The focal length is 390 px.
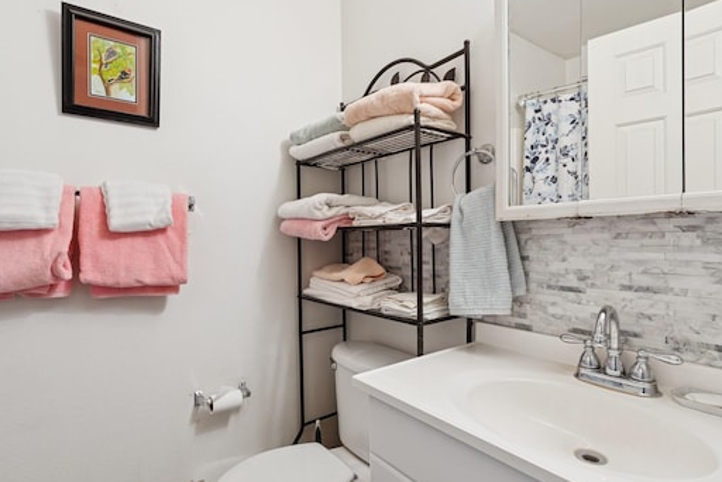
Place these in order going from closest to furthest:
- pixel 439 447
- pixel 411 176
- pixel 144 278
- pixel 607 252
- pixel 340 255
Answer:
pixel 439 447 < pixel 607 252 < pixel 144 278 < pixel 411 176 < pixel 340 255

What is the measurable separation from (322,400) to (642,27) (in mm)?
1607

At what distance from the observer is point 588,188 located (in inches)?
34.8

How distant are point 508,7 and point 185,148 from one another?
108cm

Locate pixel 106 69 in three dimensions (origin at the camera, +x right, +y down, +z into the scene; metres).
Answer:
(-0.77, -0.52, 1.18)

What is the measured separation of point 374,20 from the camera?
155cm

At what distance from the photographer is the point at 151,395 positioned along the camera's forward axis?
49.9 inches

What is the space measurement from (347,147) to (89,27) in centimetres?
84

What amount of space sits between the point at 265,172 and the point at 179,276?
1.68ft

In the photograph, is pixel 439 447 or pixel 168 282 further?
pixel 168 282

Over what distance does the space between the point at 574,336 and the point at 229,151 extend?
4.07 feet

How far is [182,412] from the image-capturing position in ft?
4.35

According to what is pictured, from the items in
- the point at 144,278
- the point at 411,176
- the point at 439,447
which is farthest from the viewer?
the point at 411,176

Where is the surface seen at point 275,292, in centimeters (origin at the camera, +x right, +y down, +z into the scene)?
(-34, 20, 154)

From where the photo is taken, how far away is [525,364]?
1.00 metres

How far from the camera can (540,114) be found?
98cm

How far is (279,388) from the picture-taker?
1.55 meters

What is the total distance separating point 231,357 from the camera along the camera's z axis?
1.43 m

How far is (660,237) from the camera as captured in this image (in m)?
0.82

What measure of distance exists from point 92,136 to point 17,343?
619 mm

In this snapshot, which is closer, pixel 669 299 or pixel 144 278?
pixel 669 299

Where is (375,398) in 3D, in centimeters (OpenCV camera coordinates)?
(3, 35, 88)

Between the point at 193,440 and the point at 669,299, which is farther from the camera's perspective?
the point at 193,440
